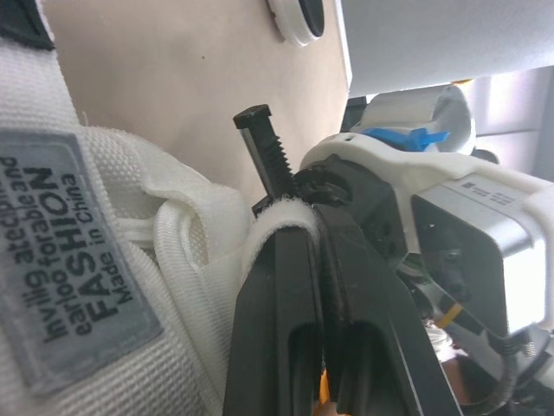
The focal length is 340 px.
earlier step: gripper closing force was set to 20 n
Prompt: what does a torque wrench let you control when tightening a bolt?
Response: how much torque is applied

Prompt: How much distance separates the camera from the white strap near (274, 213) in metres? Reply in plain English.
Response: The camera is 0.087 m from the white strap near (274, 213).

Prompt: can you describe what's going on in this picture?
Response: black gripper fingers are pinching a loop of white woven strap on a pale fabric item with a grey label. on the right there's a white and black device with a silver boxy part, and behind it a roll with something blue on it. the background has a tan surface and a grey panel.

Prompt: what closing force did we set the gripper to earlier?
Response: the gripper closing force was set to 20 n.

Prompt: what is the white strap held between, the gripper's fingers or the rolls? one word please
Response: fingers

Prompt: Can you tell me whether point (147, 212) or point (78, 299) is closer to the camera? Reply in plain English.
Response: Point (78, 299), I think.

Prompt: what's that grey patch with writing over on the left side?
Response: it's a label attached to the white woven fabric.

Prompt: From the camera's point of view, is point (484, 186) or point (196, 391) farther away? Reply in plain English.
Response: Point (484, 186).

